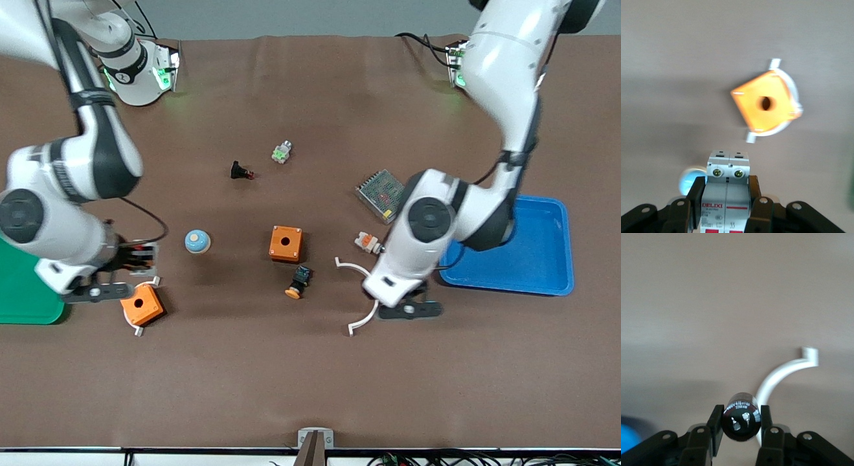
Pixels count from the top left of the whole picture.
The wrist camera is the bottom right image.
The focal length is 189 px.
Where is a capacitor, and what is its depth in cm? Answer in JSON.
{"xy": [740, 421], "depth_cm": 13.8}
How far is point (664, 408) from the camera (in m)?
0.275
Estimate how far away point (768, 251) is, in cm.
27.6
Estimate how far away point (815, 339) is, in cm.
27.8
